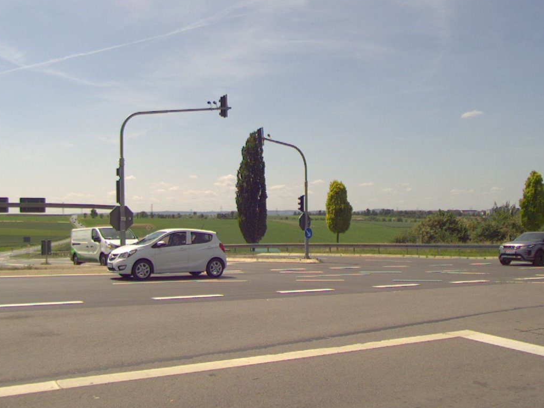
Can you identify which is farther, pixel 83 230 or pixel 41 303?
pixel 83 230

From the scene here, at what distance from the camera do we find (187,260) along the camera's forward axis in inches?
615

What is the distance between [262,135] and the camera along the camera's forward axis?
87.5ft

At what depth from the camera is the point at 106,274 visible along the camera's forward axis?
1542cm

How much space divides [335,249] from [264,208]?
13.5 m

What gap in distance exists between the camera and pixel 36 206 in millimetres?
62656

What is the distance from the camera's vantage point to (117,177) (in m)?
18.6

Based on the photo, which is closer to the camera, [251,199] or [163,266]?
[163,266]

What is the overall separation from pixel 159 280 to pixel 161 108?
334 inches

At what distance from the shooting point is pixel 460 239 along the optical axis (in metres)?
43.4

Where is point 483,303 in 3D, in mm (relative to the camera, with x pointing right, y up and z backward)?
(3889, -1781, -9912)

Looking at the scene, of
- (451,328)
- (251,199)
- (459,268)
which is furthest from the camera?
(251,199)

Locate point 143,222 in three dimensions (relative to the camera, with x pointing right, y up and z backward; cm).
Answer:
(-1451, -201, -5777)

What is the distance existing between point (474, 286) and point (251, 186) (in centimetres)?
3803

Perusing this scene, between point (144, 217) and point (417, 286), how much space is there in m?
48.6

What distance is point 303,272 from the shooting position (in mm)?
17069

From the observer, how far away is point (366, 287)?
12408mm

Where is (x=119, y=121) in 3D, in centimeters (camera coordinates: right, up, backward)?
(-560, 292, -1882)

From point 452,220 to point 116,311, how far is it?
1931 inches

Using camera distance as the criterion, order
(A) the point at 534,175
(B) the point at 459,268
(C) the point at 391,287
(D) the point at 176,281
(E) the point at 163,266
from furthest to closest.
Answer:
(A) the point at 534,175
(B) the point at 459,268
(E) the point at 163,266
(D) the point at 176,281
(C) the point at 391,287

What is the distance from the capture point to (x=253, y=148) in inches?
1995

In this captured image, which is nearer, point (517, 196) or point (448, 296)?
point (448, 296)

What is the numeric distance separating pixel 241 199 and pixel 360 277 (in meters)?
35.9
